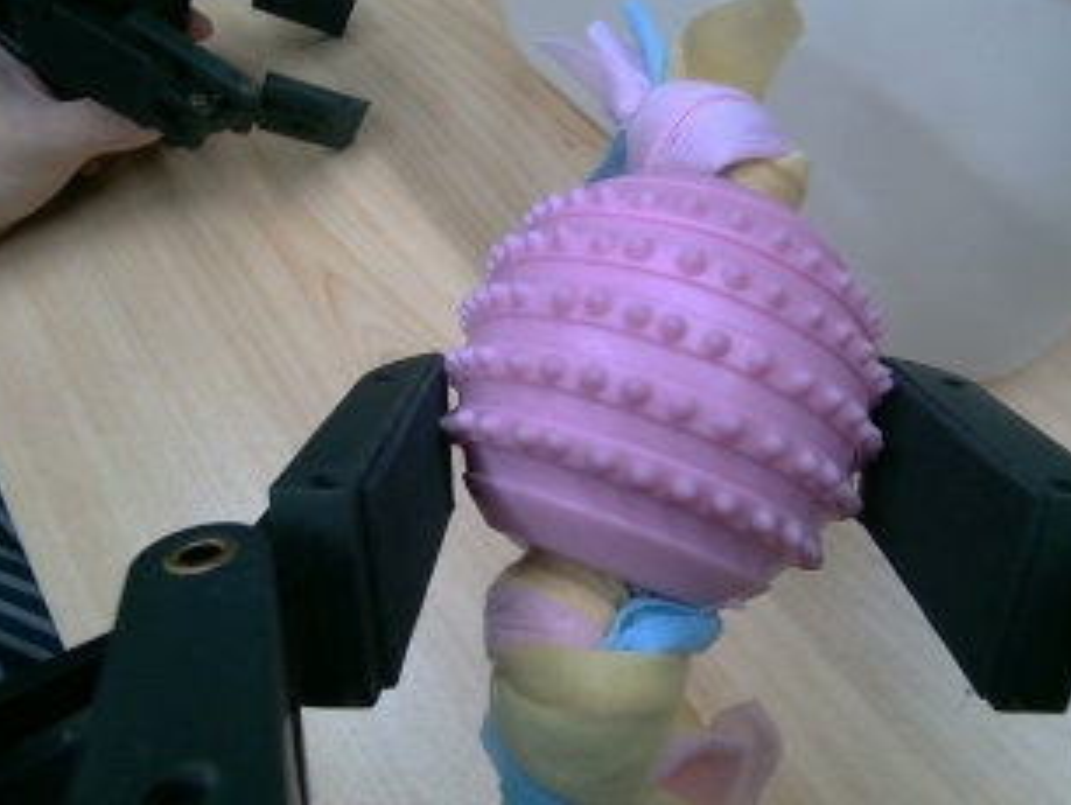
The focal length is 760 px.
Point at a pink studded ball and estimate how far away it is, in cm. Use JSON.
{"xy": [673, 379], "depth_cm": 7.8}
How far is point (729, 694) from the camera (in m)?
0.21
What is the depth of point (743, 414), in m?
0.08
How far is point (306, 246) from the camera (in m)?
0.30
